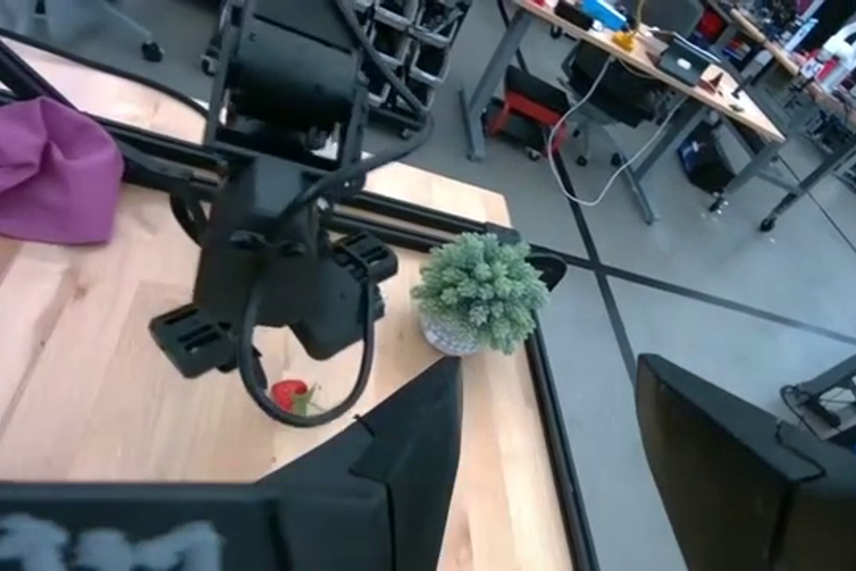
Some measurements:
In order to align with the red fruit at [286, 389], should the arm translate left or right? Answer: left
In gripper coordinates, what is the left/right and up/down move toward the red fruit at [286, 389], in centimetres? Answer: 20.9cm to the left; 20.0cm down
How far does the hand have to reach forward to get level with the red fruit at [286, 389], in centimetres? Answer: 31.5cm
